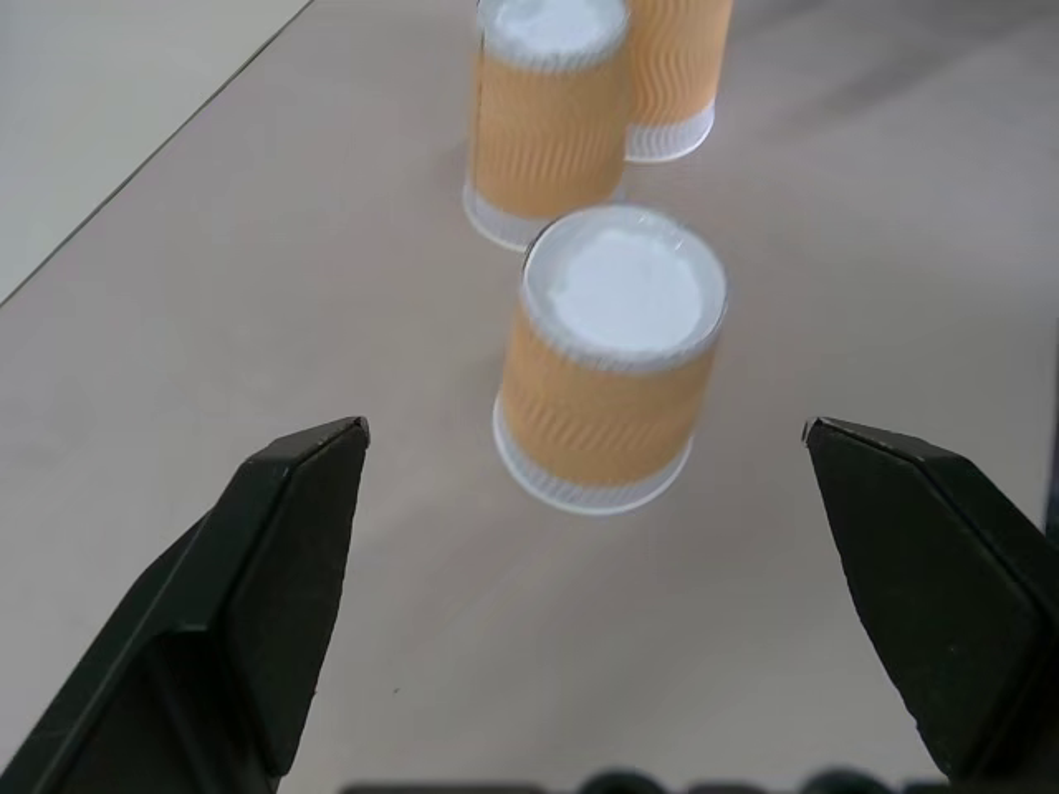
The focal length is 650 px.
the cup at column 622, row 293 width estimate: 5.5 centimetres.
